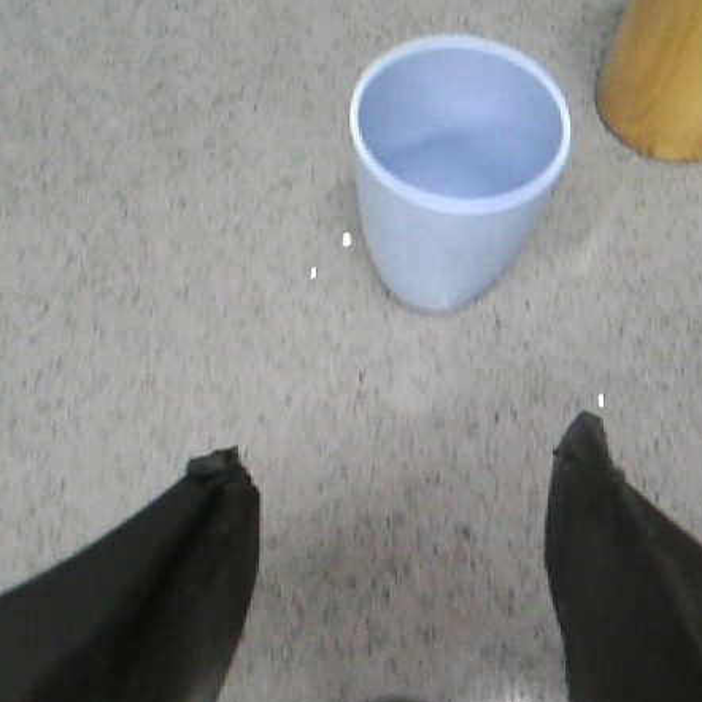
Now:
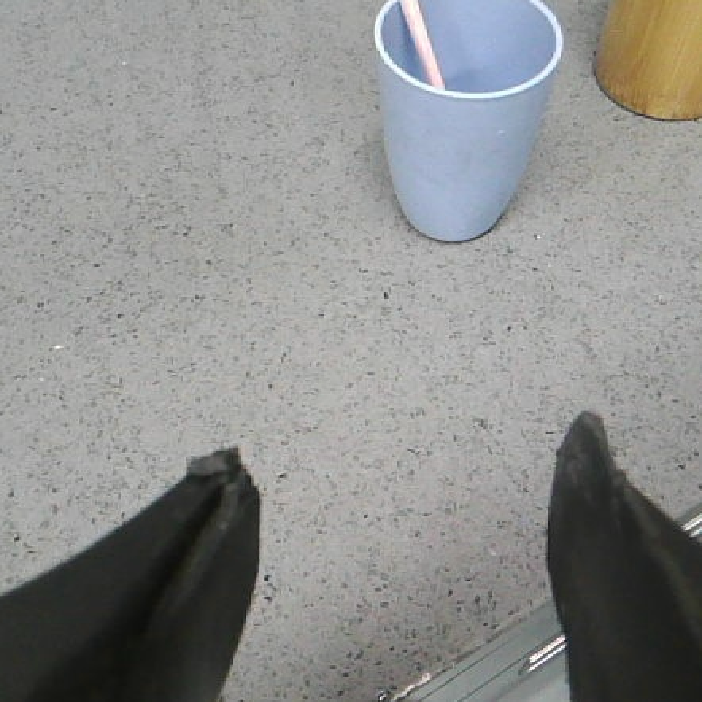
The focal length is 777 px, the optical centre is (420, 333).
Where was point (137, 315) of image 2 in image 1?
[80, 404]
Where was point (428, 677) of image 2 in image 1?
out of view
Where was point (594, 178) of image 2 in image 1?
[593, 233]
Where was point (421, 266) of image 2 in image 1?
[401, 340]
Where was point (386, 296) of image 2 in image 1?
[362, 377]
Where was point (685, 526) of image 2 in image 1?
hidden
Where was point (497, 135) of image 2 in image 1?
[491, 233]
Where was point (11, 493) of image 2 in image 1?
out of view
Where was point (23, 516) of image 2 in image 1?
out of view
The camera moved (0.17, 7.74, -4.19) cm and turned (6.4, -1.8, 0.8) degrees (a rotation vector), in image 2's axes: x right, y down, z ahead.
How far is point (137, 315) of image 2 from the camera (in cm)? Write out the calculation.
In image 1: (80, 404)
Lens distortion: small
With the camera's turn undone = (80, 404) rotated by (-6.4, 1.8, -0.8) degrees = (105, 496)
Parallax in y = 496 - 315 = 181 px
Pixels from centre = 496 - 333 = 163 px
Depth = (focal length * move down - pixels from centre * move ahead) / parallax = (777 * 7.74 - 163 * (-4.19)) / 181 = (6013.98 - (-682.97)) / 181 = 6696.95 / 181 = 37.0 cm
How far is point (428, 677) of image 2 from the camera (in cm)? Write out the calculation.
In image 1: out of view, so can't triangulate
Depth: about 28.8 cm
